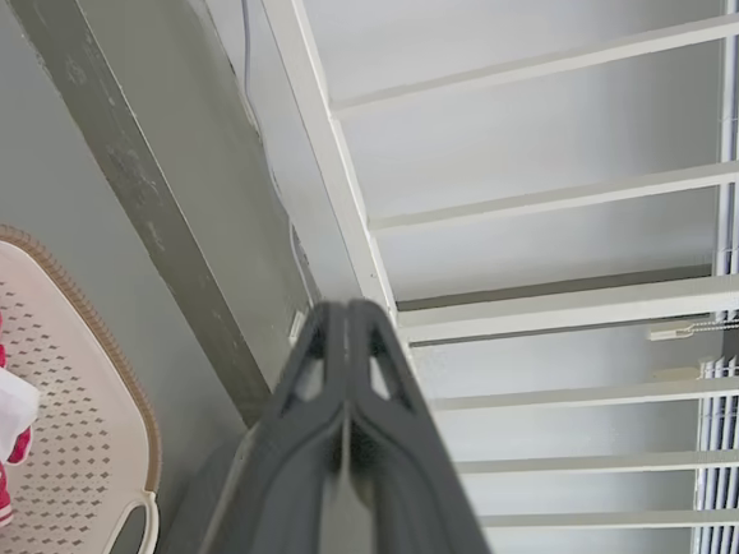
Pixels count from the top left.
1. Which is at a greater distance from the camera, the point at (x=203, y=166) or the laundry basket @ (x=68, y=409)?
the point at (x=203, y=166)
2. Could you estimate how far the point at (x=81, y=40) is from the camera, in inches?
25.4 inches
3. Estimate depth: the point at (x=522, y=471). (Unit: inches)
48.3 inches
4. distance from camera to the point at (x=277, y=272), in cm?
102.9 centimeters
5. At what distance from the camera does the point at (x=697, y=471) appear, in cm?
122.2 centimeters
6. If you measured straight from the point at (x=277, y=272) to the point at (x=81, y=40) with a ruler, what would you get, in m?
0.481 meters
